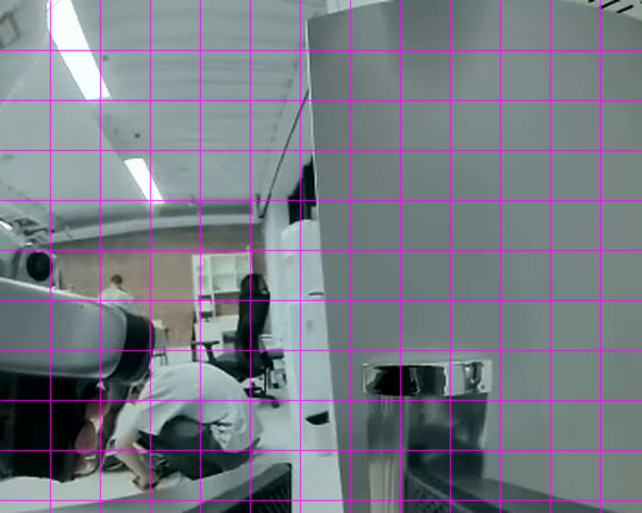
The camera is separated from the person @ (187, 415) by 92 cm.
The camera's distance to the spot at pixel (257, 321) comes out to 215 cm.
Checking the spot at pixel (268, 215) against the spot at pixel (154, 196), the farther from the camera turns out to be the spot at pixel (268, 215).
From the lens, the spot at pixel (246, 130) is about 316 cm away.
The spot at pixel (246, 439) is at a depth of 96 cm.
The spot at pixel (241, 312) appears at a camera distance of 215 cm.
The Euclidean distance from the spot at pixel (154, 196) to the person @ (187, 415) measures 347 cm.
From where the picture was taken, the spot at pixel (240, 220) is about 486 cm away.
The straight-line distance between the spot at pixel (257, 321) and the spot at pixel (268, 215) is 273 cm.
